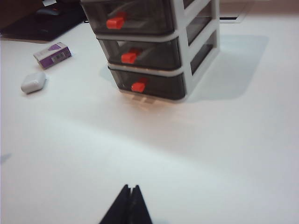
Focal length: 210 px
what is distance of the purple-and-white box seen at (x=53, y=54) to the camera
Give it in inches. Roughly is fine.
About 20 inches from the camera.
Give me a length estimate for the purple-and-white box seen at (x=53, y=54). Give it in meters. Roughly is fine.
About 0.08 meters.
